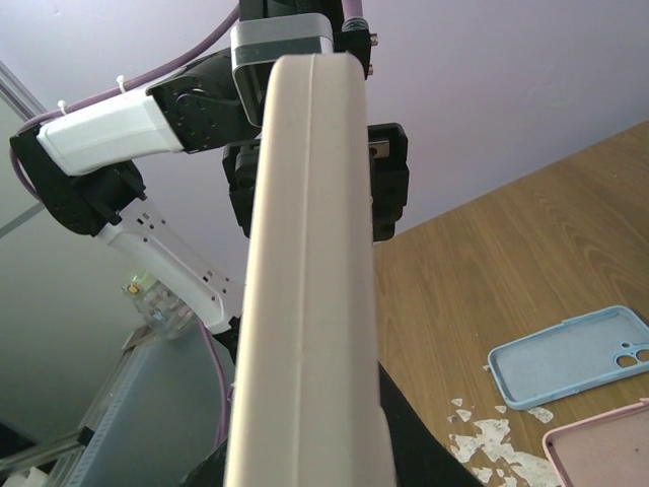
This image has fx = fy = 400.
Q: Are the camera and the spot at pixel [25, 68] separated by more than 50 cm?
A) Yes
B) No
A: A
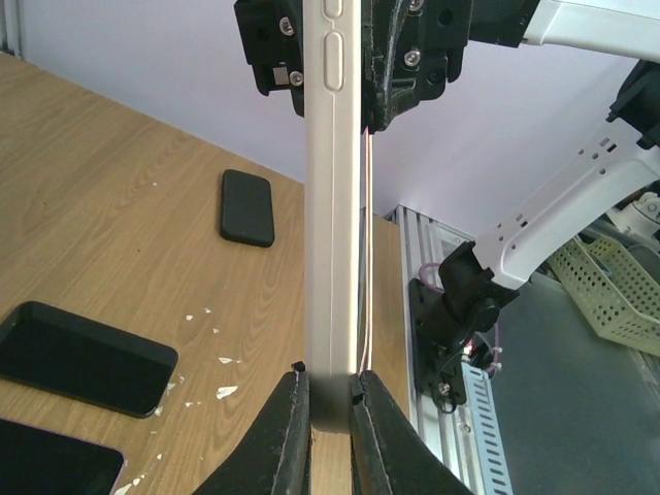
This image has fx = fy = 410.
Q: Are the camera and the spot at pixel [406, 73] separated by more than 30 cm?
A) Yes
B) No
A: B
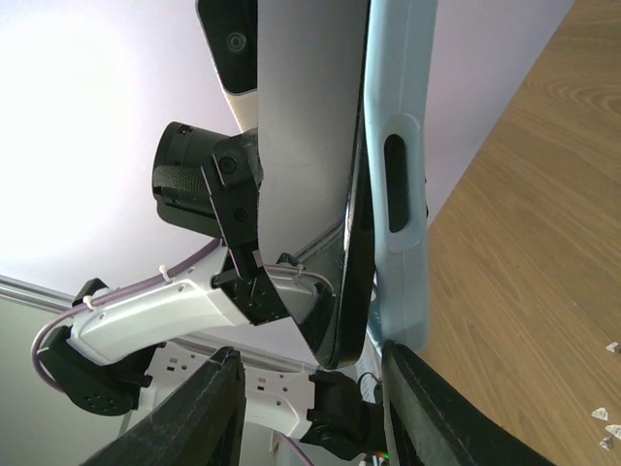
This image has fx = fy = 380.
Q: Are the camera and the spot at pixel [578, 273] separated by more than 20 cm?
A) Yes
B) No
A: A
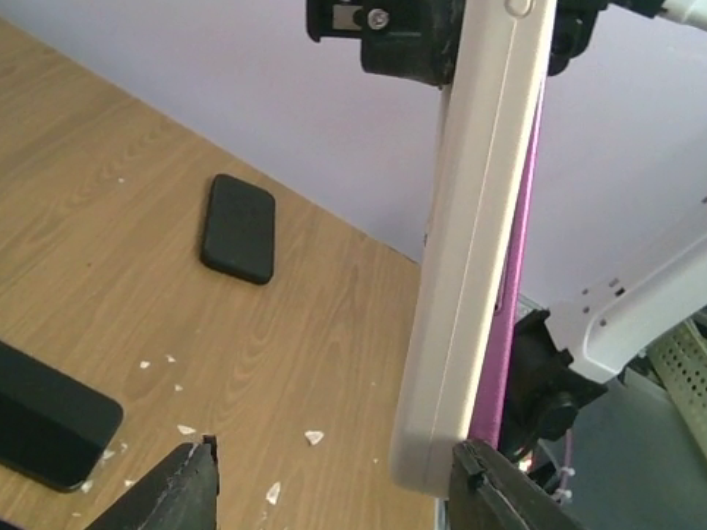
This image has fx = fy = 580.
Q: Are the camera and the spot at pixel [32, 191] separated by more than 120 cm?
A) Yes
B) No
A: B
